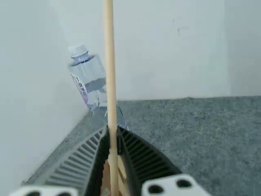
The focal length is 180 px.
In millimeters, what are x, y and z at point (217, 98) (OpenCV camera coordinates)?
(216, -1, 456)

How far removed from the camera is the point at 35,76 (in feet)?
1.61

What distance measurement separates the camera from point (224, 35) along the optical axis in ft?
1.28

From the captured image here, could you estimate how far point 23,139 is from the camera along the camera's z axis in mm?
450

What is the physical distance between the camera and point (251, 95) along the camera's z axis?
1.414 ft

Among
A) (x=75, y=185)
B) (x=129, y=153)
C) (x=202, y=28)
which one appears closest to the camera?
(x=75, y=185)

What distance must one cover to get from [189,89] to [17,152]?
0.46 meters

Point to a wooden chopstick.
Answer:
(109,61)

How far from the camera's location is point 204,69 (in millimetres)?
453

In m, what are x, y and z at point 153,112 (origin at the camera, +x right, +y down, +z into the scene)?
(0.063, 0.036, 0.479)

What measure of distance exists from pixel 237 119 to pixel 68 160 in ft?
1.25

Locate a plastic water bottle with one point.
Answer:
(87,81)

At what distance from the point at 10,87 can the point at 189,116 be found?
1.379 ft

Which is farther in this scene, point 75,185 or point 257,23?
point 257,23

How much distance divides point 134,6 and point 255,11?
0.816ft

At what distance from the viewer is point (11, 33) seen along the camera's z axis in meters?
0.44

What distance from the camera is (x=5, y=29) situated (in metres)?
0.43

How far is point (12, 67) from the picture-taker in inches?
17.12
